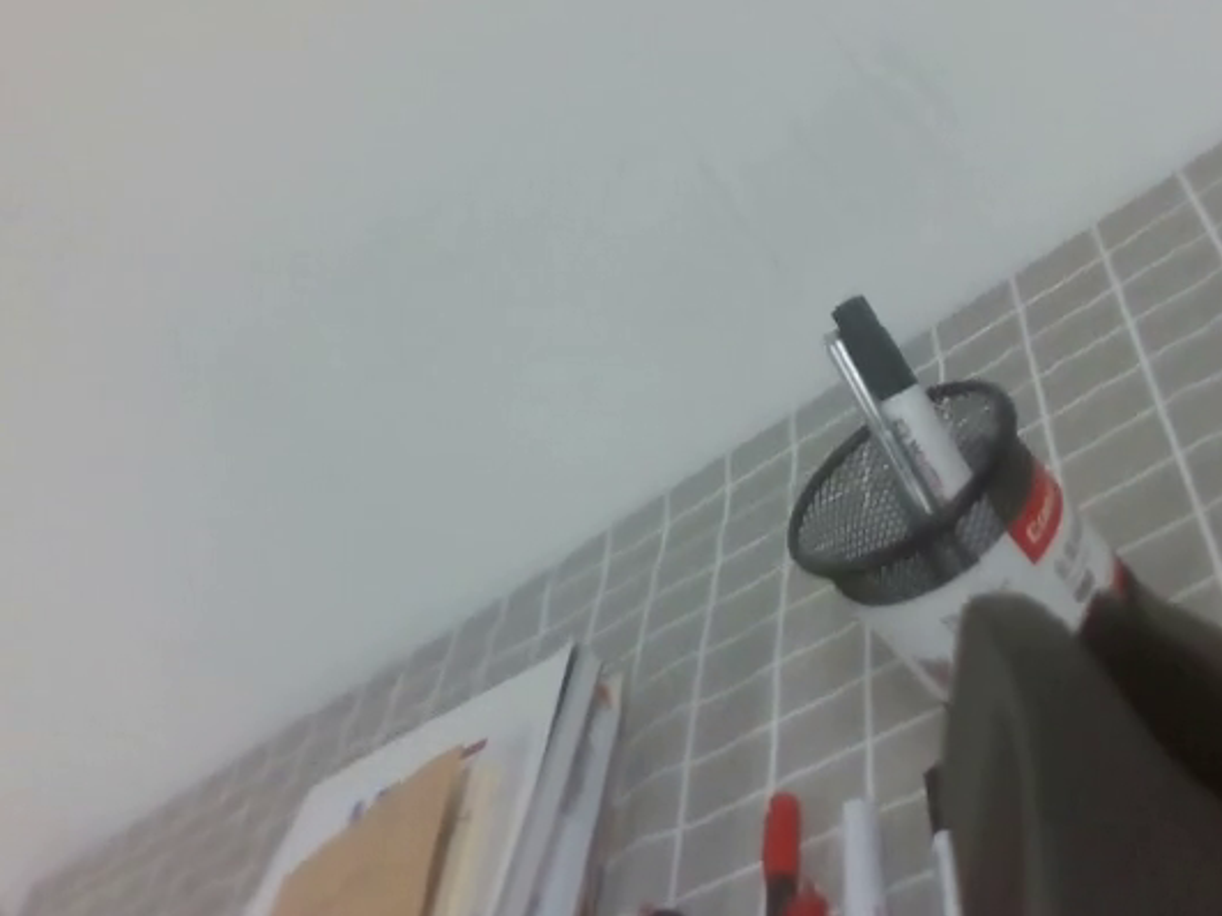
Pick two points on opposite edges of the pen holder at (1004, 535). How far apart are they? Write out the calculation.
True size ≈ 7.5 cm
Opposite edges: (855, 602), (1048, 473)
Size in pixels = √((1048 − 855)² + (602 − 473)²) = 232 px
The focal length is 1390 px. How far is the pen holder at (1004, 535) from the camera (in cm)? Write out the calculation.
Depth = focal length × true size / size in pixels = 1390 × 7.5 / 232 = 44.9 cm
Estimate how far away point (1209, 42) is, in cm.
68.7
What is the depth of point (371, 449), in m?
0.92
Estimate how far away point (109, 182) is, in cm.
83.9
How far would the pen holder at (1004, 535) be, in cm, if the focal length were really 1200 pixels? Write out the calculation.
Depth = focal length × true size / size in pixels = 1200 × 7.5 / 232 = 38.8 cm
